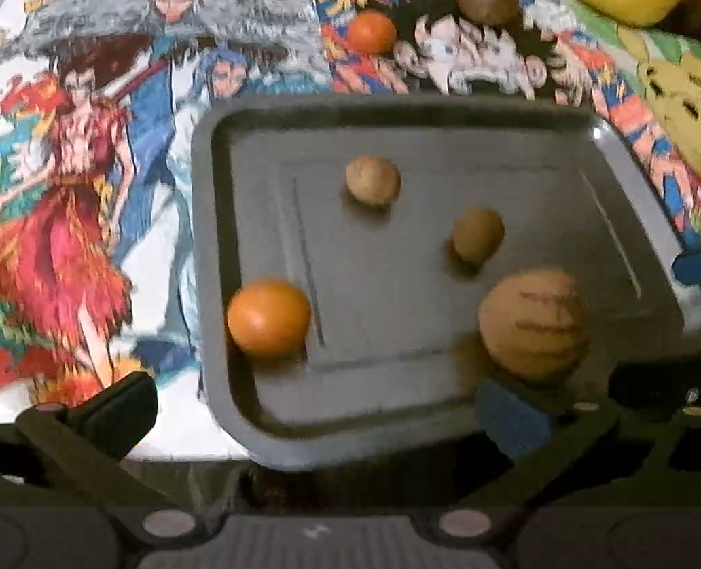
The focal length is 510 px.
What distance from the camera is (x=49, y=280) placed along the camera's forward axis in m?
0.21

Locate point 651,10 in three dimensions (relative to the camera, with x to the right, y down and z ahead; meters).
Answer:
(0.319, -0.275, 0.395)

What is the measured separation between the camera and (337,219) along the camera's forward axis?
0.26m

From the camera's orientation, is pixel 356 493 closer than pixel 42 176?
Yes

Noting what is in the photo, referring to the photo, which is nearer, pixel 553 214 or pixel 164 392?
pixel 164 392

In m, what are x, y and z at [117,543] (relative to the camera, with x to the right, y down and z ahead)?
(-0.028, 0.033, 0.052)

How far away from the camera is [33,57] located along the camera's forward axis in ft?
0.83

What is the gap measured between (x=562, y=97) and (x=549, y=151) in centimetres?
7.4

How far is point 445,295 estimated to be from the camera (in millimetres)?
252

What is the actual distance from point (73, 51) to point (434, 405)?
298 mm

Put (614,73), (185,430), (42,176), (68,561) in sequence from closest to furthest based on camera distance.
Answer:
(68,561)
(185,430)
(42,176)
(614,73)

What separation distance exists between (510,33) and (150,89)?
29.7cm

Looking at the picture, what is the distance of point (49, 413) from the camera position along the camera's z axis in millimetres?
87

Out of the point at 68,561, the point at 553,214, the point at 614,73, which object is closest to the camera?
the point at 68,561

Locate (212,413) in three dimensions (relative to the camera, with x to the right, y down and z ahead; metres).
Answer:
(-0.054, 0.052, 0.191)

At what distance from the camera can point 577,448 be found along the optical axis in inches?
3.14

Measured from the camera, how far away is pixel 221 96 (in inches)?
10.94

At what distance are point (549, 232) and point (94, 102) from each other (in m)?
0.28

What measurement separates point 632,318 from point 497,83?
192mm

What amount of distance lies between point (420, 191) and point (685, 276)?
159mm

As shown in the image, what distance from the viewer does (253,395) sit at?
209mm

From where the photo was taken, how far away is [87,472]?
69mm
